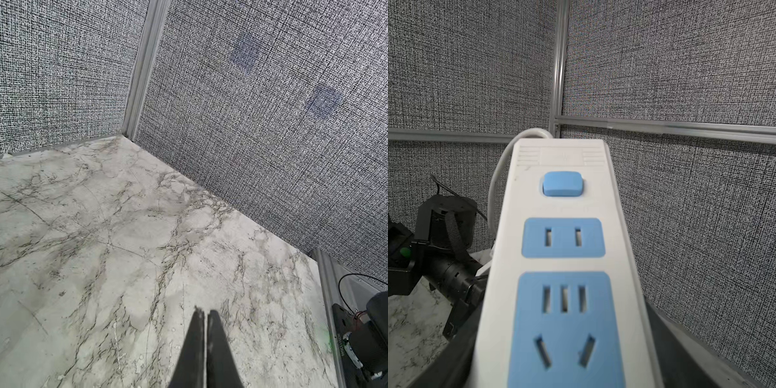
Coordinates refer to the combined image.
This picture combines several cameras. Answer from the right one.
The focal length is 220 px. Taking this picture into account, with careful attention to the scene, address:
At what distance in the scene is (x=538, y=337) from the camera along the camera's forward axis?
7.3 centimetres

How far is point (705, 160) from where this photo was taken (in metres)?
0.545

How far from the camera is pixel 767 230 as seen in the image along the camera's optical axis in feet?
1.520

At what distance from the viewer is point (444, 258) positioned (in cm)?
28.7

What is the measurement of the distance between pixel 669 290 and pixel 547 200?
2.075 feet

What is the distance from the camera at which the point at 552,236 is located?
0.096 m

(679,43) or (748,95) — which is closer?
(748,95)

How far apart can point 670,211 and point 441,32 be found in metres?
0.828

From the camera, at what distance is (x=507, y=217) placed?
99 mm

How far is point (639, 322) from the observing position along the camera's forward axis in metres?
0.081

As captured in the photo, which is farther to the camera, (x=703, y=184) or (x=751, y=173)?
(x=703, y=184)

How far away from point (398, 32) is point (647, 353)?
0.843 metres

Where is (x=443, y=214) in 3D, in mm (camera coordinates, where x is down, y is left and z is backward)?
(25, 185, -274)

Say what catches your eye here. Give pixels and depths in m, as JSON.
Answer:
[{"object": "power strip", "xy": [564, 268], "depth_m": 0.088}]

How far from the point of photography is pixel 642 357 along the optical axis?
0.241 ft

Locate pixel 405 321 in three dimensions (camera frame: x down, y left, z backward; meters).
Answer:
(0.290, 0.431, -0.501)

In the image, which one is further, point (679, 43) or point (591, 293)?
point (679, 43)
